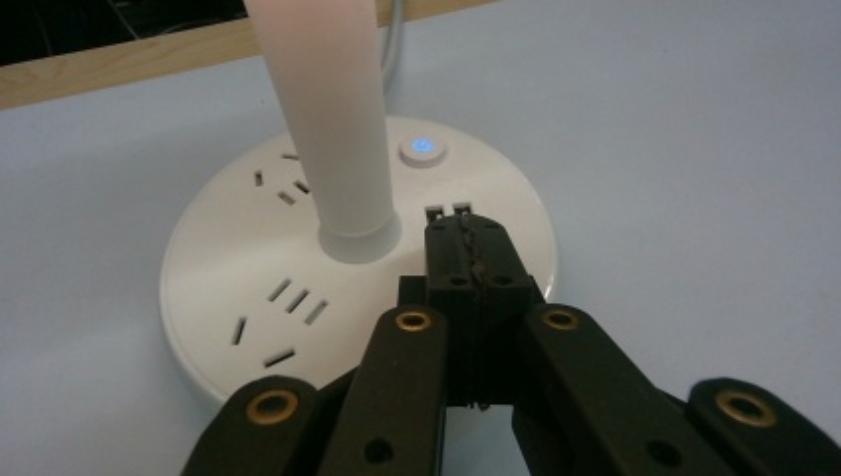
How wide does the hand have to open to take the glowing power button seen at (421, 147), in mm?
15 mm

